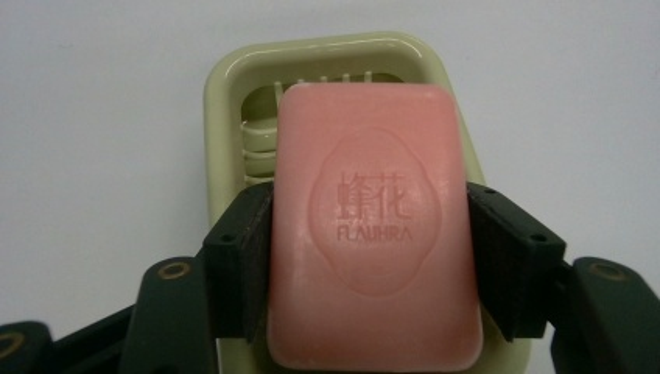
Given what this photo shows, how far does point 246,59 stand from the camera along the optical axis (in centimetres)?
11.7

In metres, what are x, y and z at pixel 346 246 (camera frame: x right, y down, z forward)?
(0.004, 0.014, 0.079)

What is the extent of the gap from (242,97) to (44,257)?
0.095 m

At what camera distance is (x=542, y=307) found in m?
0.071

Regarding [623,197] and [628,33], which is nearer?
[623,197]

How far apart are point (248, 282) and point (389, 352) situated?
3.5 cm

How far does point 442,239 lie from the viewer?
80 mm

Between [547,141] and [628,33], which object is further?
[628,33]

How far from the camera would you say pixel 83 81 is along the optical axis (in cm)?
15.0

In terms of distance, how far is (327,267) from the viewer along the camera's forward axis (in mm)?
78

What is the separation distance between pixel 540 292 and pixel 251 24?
160mm

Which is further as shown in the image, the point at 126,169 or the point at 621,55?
the point at 621,55

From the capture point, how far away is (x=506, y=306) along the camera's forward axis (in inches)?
2.93

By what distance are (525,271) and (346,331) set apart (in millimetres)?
40

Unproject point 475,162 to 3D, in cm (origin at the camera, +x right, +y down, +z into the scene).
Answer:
(4.2, -0.7, 9.8)

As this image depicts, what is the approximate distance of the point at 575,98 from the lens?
0.515 feet

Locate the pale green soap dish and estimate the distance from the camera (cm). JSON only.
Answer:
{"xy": [226, 86], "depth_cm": 11.6}

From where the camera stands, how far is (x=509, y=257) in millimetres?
72

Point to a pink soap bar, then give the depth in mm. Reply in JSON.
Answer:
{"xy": [374, 226], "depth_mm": 80}
